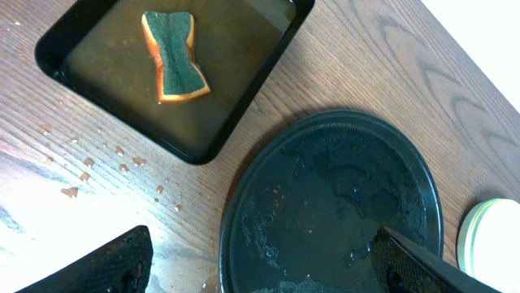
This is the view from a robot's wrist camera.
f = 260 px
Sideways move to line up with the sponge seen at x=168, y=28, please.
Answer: left 97mm
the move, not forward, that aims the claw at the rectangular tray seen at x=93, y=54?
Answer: left 177mm, up 39mm
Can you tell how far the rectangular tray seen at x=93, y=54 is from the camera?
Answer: 274mm
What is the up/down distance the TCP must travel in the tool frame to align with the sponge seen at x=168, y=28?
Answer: up 62mm
